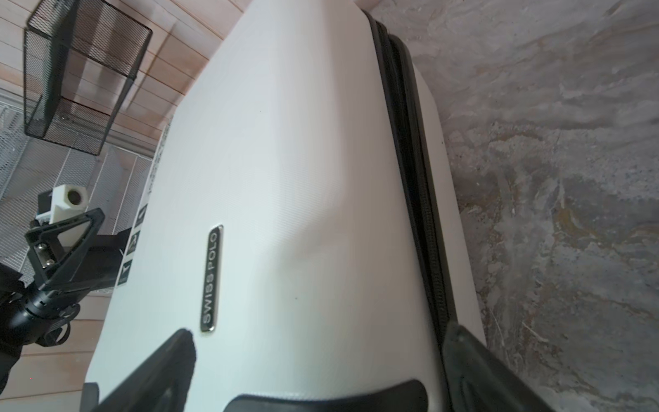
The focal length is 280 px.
Depth to the spot at pixel <239, 264>, please. Report lengths in centimetres.
14.0 centimeters.
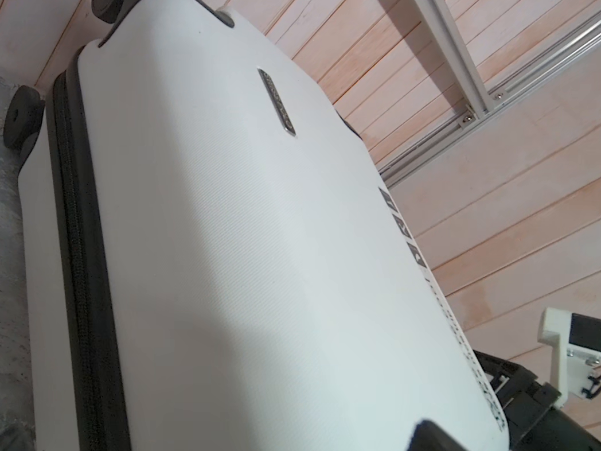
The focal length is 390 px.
Depth to the spot at pixel <487, 6>, please. Report lengths in centimetres.
68.2 centimeters.
